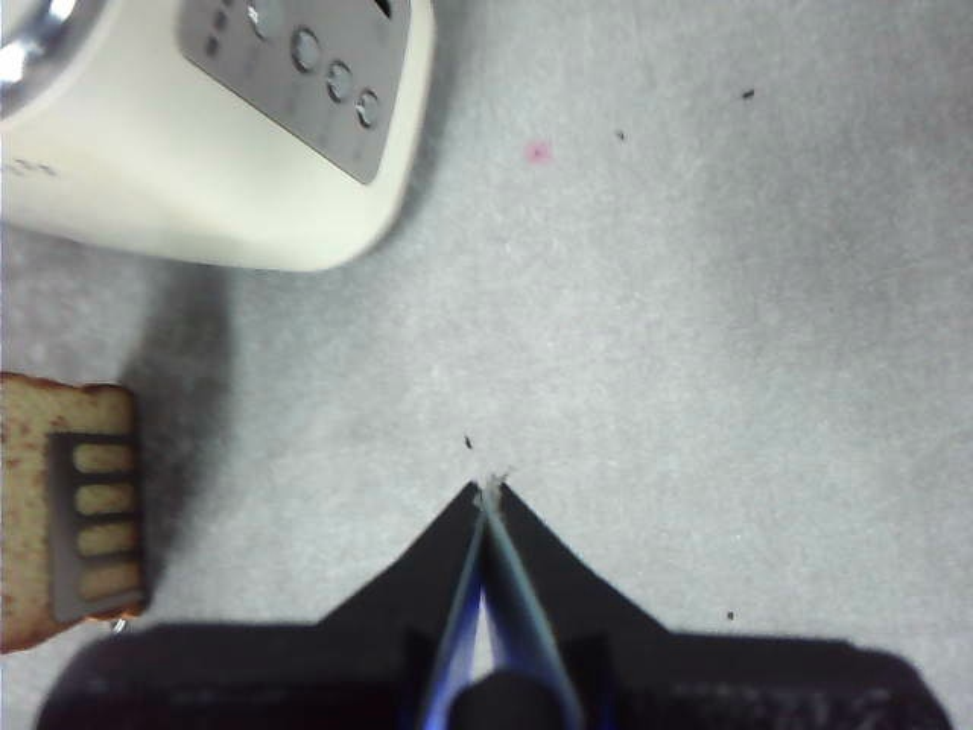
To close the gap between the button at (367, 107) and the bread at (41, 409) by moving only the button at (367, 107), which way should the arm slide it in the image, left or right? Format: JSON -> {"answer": "left"}
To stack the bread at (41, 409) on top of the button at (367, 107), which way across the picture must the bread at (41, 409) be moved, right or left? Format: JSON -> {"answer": "right"}
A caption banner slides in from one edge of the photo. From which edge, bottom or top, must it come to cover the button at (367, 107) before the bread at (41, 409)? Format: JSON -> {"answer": "top"}
